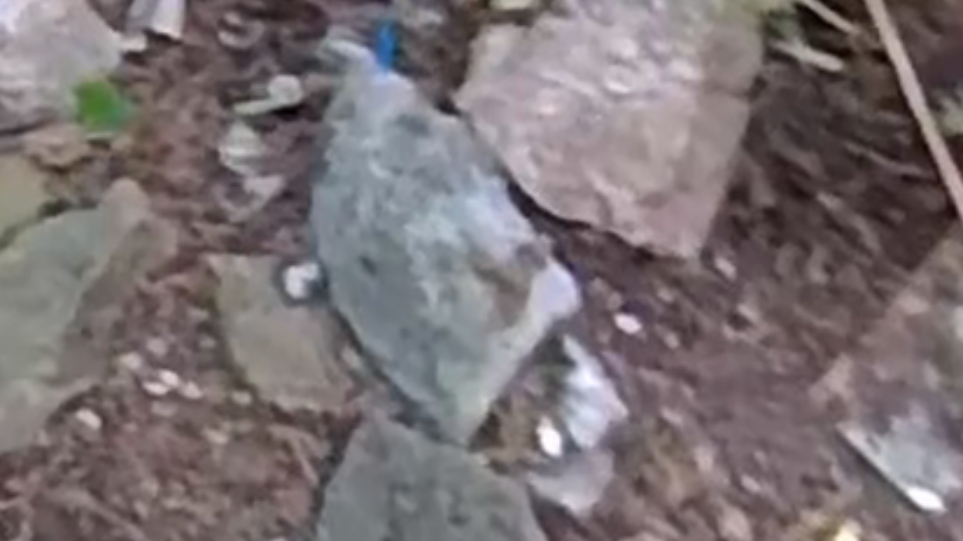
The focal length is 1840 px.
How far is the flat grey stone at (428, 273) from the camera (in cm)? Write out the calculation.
Opposite edges: (327, 114), (514, 379)
Physical span ≈ 10.9 cm
Apparent span = √((514 − 327)² + (379 − 114)²) = 324 px
Depth = focal length × physical span / apparent span = 1840 × 10.9 / 324 = 61.9 cm
